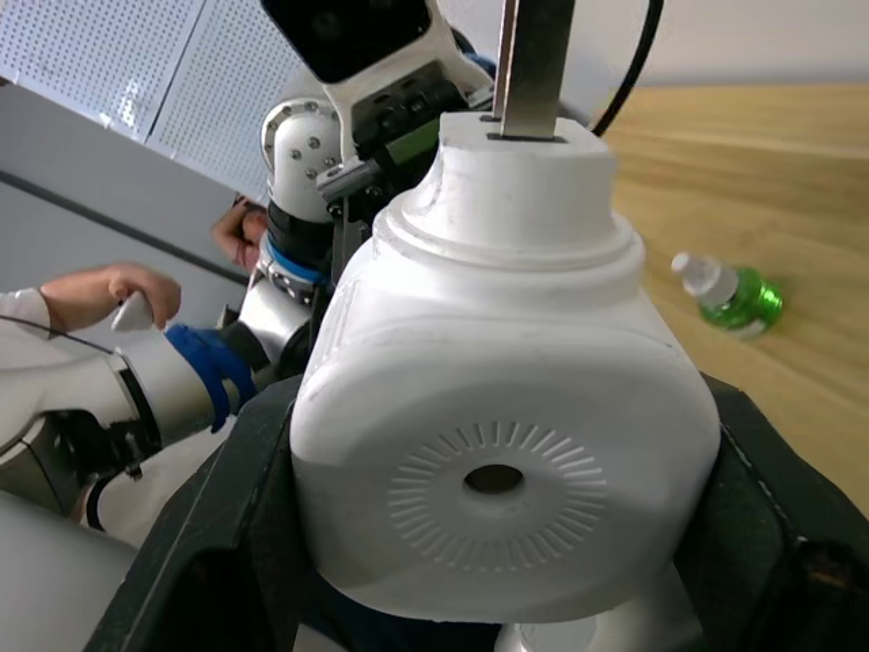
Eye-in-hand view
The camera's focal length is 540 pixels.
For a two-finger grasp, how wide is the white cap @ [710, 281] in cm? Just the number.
2.6

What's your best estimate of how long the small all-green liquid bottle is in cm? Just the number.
7.5

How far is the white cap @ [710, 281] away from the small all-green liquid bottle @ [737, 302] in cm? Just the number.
2.4

